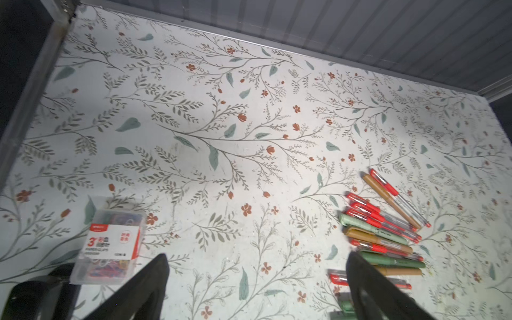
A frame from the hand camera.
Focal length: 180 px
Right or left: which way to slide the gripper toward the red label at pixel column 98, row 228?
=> left
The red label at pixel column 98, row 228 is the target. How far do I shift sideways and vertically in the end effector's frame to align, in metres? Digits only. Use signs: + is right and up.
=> -0.171, -0.062
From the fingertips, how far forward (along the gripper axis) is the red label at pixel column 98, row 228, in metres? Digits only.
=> 0.080
